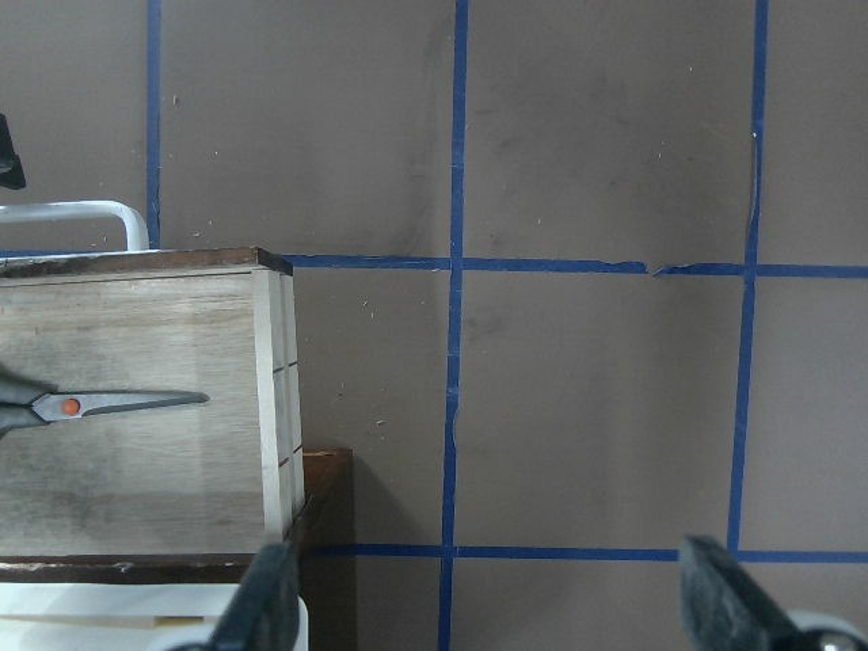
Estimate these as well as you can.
To get the white handle at (22,213) straight ahead of the gripper, up or down in its camera view?

up

The white handle at (22,213), left of the hand or right of it?

left

How much more forward travel do the fingers need to be level with the white handle at (22,213) (centimeters)?

roughly 20.6 centimetres

